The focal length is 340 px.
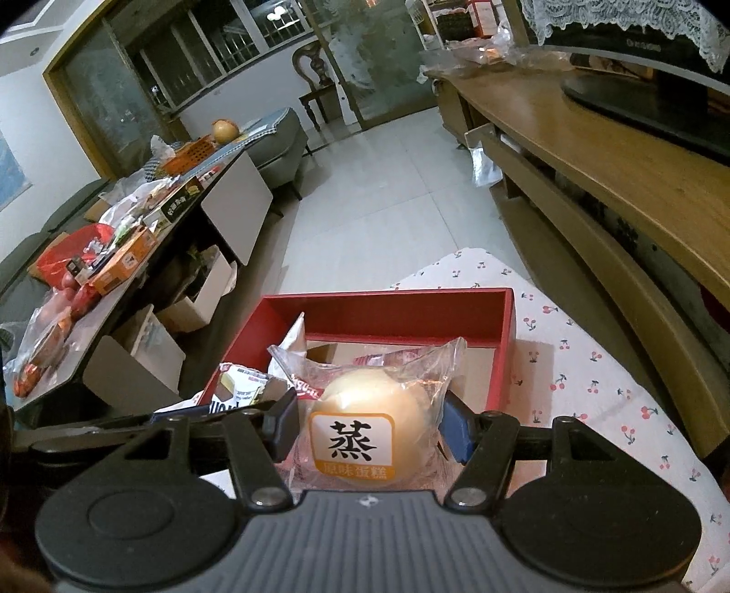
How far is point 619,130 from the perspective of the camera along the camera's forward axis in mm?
293

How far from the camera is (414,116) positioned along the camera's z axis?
2.051 meters

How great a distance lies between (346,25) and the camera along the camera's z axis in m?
1.765

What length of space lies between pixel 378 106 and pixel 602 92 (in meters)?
2.231

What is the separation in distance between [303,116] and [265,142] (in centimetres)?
205.0

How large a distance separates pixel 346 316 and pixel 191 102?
13.291 ft

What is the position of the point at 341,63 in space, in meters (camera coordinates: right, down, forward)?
(-0.195, -1.879, 1.991)

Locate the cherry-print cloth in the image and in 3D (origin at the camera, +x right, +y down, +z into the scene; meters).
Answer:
(593,379), at (0.199, 0.054, 0.249)

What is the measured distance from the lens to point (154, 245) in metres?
0.681

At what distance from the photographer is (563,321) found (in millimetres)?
300

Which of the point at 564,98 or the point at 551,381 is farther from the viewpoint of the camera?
the point at 564,98

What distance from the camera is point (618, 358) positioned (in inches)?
15.02

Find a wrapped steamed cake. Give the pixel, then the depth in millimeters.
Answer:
[370,420], 115 millimeters

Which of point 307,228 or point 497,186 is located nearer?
point 497,186

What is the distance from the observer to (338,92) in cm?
235.3

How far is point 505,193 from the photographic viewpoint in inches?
29.47

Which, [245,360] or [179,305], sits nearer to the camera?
[245,360]

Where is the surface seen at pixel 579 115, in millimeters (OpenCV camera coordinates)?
(307, -294, 357)

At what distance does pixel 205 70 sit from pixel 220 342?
144.16 inches
